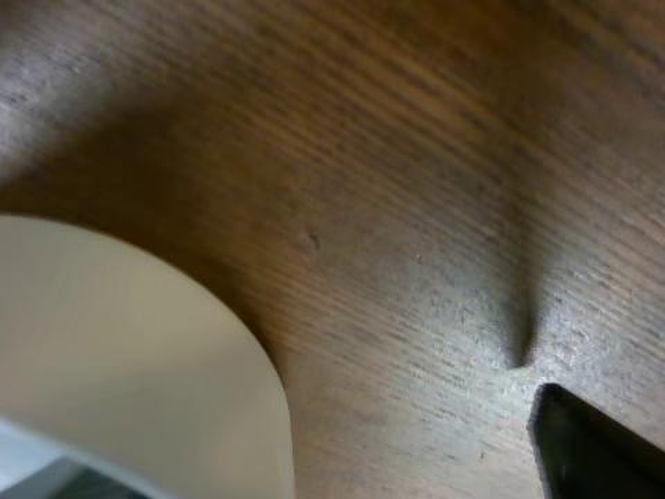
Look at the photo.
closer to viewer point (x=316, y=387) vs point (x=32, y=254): point (x=32, y=254)
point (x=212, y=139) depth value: 8.0 cm
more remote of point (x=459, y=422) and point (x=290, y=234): point (x=459, y=422)
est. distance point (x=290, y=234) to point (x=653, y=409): 9.5 cm
